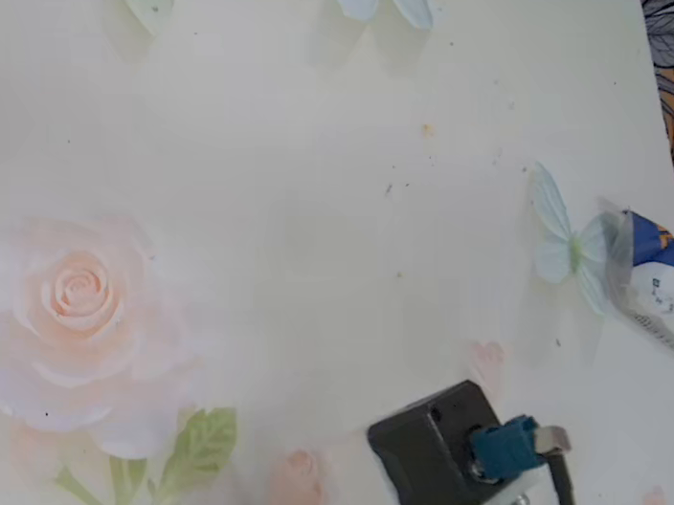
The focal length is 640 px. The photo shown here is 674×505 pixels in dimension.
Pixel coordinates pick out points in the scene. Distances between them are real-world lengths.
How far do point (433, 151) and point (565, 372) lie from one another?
17.6 cm

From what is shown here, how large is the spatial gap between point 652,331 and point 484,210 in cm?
18.7

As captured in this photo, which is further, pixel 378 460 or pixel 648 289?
pixel 648 289

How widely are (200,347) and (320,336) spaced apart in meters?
0.080

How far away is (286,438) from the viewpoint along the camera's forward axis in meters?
0.342

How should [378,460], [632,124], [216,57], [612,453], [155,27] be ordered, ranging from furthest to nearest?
[632,124], [612,453], [216,57], [155,27], [378,460]

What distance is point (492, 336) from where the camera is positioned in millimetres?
480

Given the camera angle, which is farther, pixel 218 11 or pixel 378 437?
pixel 218 11

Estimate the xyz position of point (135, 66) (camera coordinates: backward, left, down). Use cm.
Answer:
(-33.4, 10.4, -9.1)

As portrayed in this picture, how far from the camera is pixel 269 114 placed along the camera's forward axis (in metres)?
0.390

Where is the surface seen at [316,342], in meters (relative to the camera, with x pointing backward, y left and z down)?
(-0.373, 0.013, 0.047)

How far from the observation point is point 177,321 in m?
0.313

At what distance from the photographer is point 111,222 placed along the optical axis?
11.86 inches

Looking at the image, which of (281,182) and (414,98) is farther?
(414,98)

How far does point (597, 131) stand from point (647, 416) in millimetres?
214

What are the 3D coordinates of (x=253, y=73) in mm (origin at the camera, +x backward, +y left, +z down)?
(-390, 50, -96)

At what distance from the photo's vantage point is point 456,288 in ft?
1.530

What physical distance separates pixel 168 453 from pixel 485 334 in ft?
0.822

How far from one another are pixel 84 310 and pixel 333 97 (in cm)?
21.5

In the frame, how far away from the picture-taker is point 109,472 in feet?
0.879

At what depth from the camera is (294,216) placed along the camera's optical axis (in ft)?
1.263

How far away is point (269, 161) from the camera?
15.02 inches

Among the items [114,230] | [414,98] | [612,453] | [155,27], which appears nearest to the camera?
[114,230]
